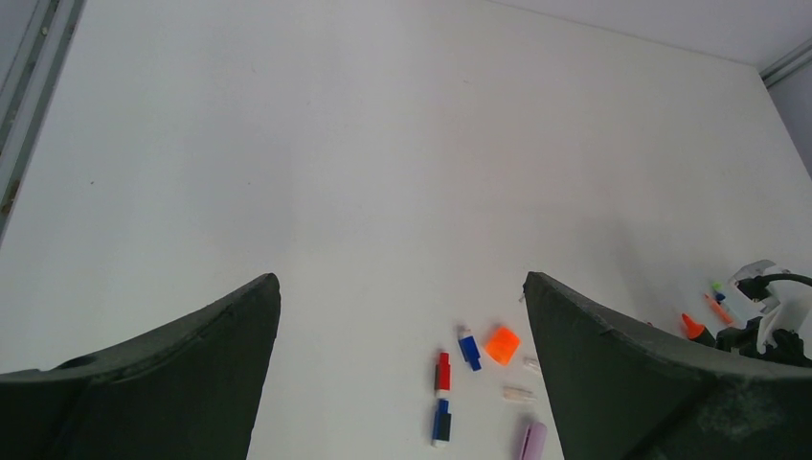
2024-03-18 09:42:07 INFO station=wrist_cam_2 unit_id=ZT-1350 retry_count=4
Operator: Estimate how far the point at [532, 442] sits to the left or right of the gripper tips. No need to be exact.
Robot: Right 12 centimeters.
Operator: How far do I need to slide sideways to line up with the point at [443, 372]? No need to be exact.
Robot: Right 4 centimeters.
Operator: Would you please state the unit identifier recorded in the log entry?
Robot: The unit identifier recorded in the log entry is ZT-1350.
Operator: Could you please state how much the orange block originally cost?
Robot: The price of the orange block cannot be determined from the photograph.
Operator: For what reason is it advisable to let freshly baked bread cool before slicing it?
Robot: Cooling allows the crumb to set, so that the bread slices cleanly and does not become gummy.
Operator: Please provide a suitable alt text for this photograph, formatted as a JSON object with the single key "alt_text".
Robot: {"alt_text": "Two dark gripper fingers above a pale surface with small colourful objects scattered on it"}
Operator: What's the depth of the point at [443, 372] in this frame? No need to be exact.
Robot: 39 centimeters.
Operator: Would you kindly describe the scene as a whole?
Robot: The photograph looks down on a broad, pale surface, most of which is empty. Several small items in colours such as red, blue, orange and purple lie towards the bottom and right, while two dark gripper fingers enter from the lower edge. A white and black object is partly visible at the right-hand side.
